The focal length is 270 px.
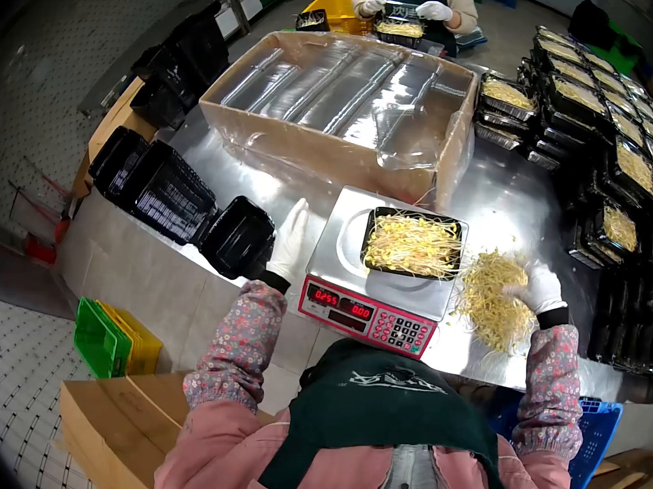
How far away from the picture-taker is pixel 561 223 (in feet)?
1.912

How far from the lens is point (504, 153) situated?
694 millimetres

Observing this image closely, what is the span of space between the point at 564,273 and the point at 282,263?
737 mm

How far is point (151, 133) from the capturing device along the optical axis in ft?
3.216

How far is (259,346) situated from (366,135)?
0.470 metres

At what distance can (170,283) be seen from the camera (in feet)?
5.361

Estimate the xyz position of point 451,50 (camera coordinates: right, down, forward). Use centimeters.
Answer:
(55.8, -90.4, 91.4)

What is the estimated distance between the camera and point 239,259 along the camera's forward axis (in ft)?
2.229

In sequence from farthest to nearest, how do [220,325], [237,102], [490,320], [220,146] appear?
[220,146]
[237,102]
[490,320]
[220,325]

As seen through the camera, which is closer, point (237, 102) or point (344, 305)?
point (344, 305)

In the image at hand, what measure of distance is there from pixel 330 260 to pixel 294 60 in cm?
79.2

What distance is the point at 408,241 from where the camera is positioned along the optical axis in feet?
1.514

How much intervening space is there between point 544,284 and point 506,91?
0.525 m

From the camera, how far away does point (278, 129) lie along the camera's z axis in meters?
0.608

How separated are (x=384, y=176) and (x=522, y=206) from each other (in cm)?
45.2

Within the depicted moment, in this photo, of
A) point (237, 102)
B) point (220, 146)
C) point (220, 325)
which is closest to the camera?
point (220, 325)

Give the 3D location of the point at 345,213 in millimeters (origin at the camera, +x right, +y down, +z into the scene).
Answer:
(41, -67, 577)

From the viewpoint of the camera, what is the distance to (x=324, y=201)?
751 mm

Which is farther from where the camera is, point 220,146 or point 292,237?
point 220,146

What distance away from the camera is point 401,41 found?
722 millimetres

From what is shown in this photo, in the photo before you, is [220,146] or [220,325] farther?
[220,146]

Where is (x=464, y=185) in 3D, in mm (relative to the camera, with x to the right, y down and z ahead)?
(396, -169, 694)

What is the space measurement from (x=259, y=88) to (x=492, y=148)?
0.758m
